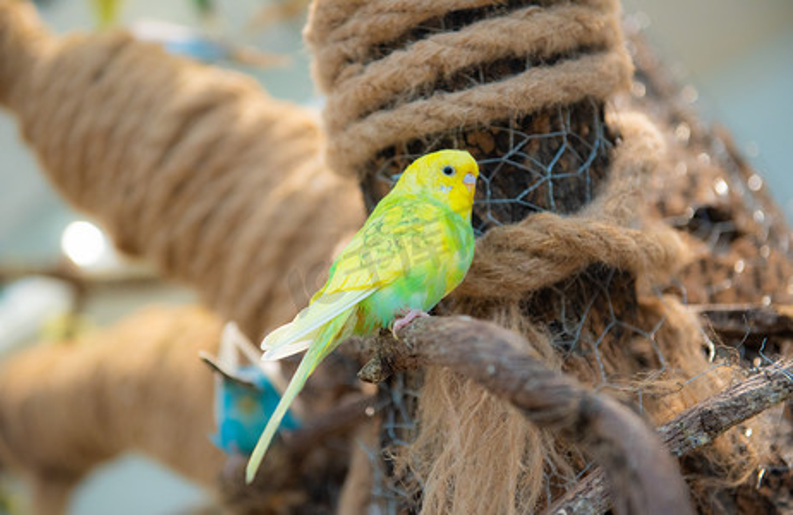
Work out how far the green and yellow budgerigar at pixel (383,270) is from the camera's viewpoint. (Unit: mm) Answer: 454 millimetres
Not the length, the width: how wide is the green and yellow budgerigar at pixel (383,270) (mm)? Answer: 45 millimetres
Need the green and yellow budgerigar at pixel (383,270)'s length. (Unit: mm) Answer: 170 millimetres
